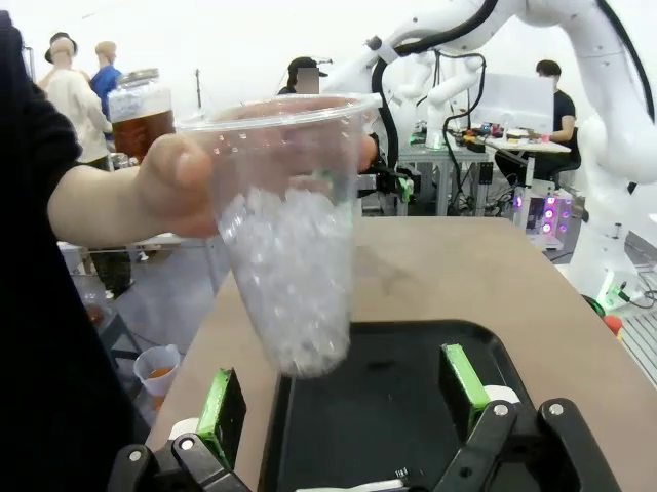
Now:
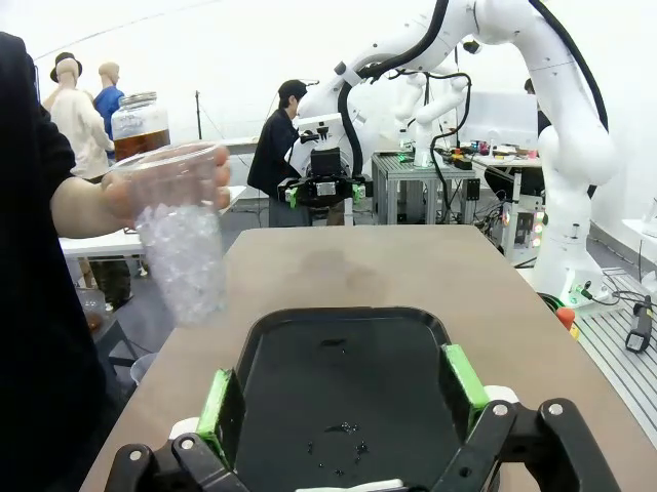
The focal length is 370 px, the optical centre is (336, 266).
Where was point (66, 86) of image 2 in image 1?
[61, 66]
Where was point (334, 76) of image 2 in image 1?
[366, 52]
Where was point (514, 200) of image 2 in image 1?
[527, 185]
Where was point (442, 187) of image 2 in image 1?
[454, 169]
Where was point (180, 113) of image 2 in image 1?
[180, 93]
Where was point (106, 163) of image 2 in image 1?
[104, 146]
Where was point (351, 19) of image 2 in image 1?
out of view
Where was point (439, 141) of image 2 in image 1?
[451, 123]
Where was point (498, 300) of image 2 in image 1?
[549, 309]
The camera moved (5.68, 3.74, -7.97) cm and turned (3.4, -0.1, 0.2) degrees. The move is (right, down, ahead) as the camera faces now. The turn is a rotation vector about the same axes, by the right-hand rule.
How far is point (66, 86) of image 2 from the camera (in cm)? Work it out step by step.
Match in image 1: (61, 66)
Lens distortion: too large to triangulate
Depth by eye ≈ 158.8 cm
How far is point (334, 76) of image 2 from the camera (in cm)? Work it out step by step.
Match in image 1: (366, 52)
Lens distortion: too large to triangulate
Depth by eye ≈ 67.2 cm
